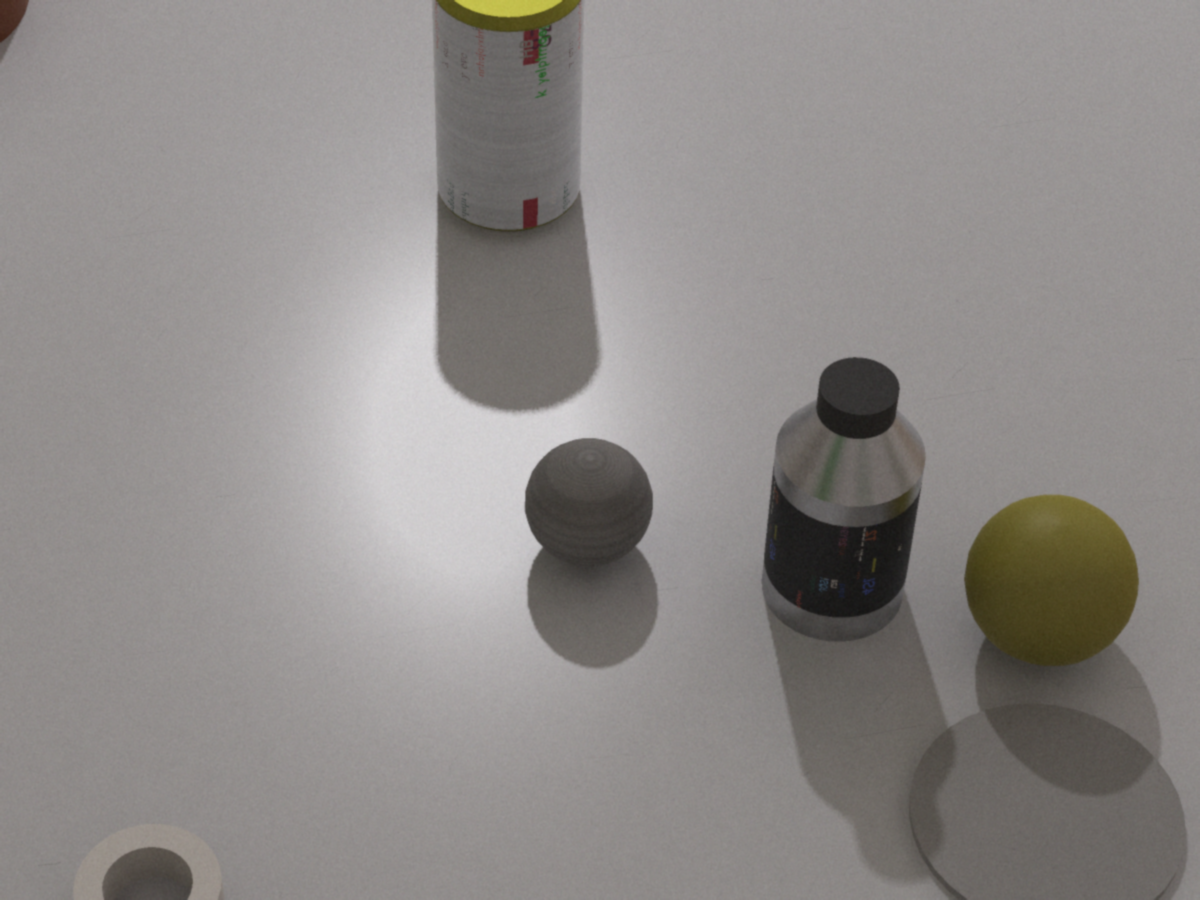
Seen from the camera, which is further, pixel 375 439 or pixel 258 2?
pixel 258 2

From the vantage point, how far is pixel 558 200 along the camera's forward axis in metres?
1.203

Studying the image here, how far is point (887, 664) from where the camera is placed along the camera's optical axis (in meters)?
1.043

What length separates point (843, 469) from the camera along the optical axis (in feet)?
3.245

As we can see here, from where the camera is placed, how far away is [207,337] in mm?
1159

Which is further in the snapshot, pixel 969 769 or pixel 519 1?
pixel 519 1

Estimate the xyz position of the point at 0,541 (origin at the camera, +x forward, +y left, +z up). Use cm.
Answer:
(107.6, 24.3, -3.7)

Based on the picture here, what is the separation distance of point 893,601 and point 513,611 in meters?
0.150

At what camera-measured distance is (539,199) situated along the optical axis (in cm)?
119.4

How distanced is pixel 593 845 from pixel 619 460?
0.515 feet

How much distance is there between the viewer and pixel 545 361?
1.153 metres

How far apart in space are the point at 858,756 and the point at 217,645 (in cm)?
25.3

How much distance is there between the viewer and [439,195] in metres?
1.225

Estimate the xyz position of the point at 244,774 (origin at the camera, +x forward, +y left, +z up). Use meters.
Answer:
(1.000, 0.134, -0.122)

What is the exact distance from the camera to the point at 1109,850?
98.0 centimetres

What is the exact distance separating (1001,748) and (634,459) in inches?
7.21
